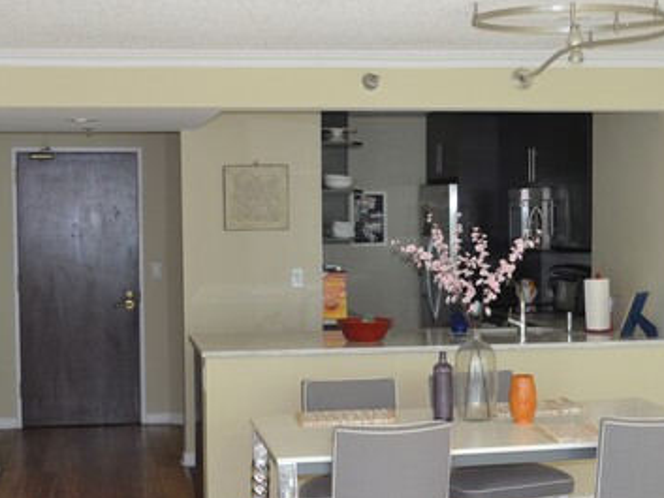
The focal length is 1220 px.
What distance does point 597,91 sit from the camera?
6158mm

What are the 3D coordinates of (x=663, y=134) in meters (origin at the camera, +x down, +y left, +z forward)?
(-0.60, -1.73, 6.43)

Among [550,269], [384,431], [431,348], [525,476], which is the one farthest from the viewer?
[550,269]

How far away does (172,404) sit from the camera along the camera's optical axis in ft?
29.4

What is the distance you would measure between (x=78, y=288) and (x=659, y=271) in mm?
4288

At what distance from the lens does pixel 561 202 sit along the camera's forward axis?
7.86 metres

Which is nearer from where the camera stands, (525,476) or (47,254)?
(525,476)

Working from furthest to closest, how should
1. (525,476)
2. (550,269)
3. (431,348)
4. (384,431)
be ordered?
(550,269) > (431,348) > (525,476) > (384,431)

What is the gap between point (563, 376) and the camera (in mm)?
6224

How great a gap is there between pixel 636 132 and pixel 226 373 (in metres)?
2.61

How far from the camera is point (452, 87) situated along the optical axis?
19.7 ft

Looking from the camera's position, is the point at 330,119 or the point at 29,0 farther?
the point at 330,119

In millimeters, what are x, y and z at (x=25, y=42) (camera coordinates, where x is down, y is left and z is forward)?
(-891, 1321, 5258)

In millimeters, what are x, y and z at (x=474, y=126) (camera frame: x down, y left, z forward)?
(-838, -981, 8428)

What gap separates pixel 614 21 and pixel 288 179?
9.05ft

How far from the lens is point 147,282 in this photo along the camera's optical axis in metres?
8.89

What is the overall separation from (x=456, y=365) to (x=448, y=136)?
402 cm

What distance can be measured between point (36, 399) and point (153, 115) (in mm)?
3524

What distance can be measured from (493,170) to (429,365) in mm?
2672

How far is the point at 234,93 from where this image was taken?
19.0 ft

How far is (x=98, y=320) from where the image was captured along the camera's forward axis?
8.86 m

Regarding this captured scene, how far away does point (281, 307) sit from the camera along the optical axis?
23.9ft

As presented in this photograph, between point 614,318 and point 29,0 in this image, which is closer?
point 29,0
